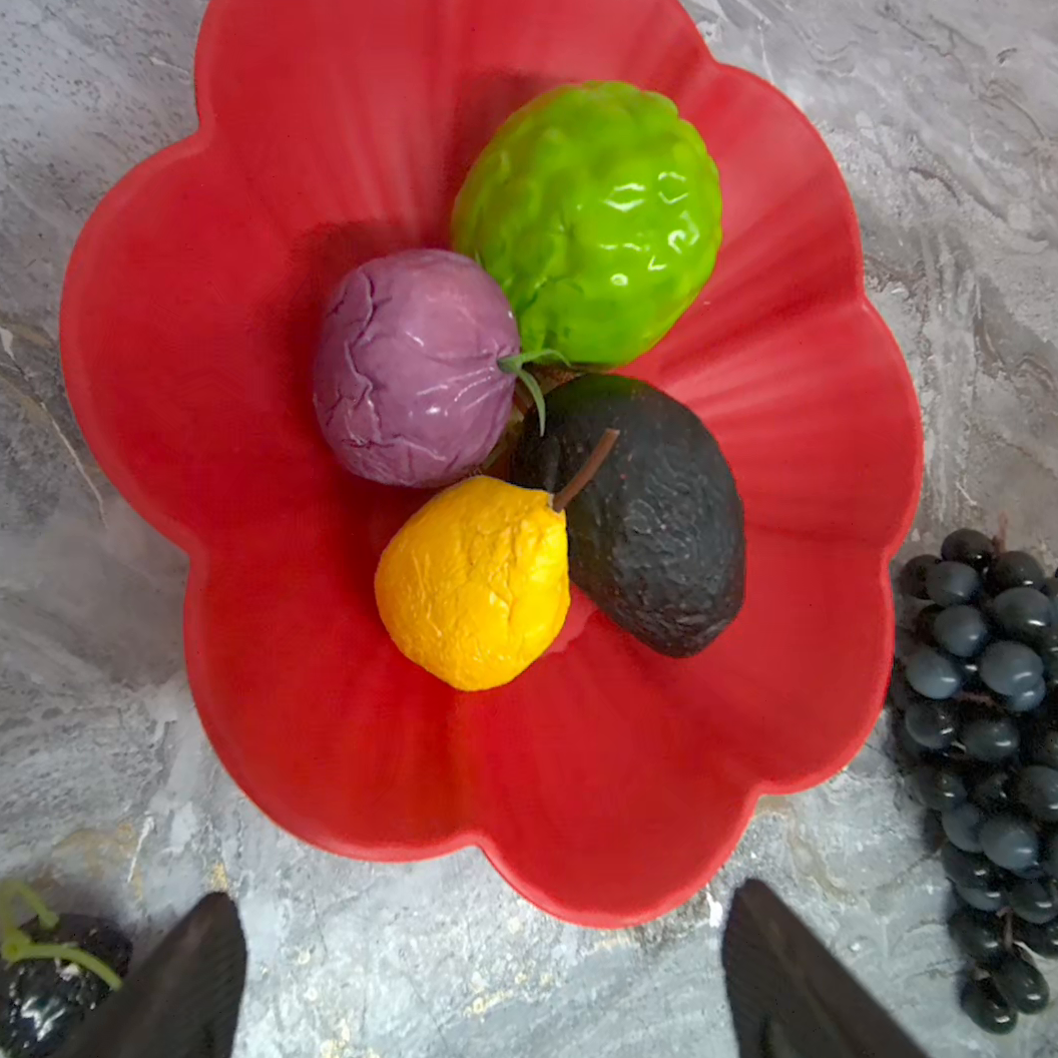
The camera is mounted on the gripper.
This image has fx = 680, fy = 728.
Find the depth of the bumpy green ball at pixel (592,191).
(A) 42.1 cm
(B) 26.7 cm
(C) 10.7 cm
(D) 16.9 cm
D
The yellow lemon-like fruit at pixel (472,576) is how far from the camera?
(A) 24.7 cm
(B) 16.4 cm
B
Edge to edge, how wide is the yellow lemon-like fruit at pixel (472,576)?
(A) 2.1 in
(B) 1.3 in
A
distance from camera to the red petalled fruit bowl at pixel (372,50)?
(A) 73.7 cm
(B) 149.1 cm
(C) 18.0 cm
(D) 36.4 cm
C
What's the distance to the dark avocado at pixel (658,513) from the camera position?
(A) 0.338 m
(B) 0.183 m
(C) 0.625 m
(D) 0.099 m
B
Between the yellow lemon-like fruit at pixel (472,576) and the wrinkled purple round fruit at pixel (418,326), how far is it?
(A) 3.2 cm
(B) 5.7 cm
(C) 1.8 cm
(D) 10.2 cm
B
